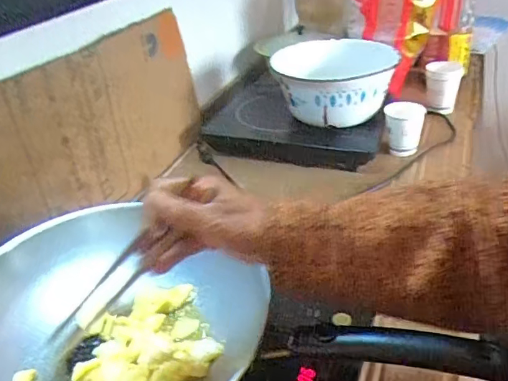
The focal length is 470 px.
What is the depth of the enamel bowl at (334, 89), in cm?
92.4
